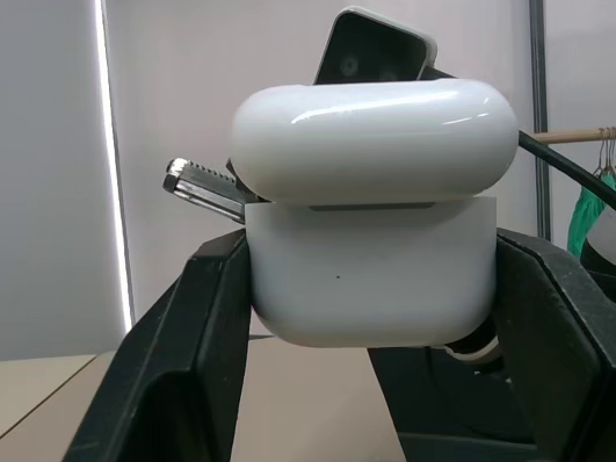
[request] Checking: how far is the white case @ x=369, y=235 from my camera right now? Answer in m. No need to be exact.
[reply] Roughly 0.09 metres.
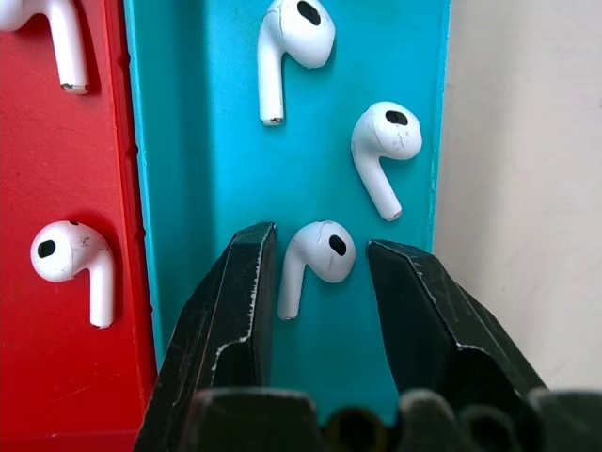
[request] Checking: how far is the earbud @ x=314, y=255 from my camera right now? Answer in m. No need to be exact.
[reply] Roughly 0.09 metres.
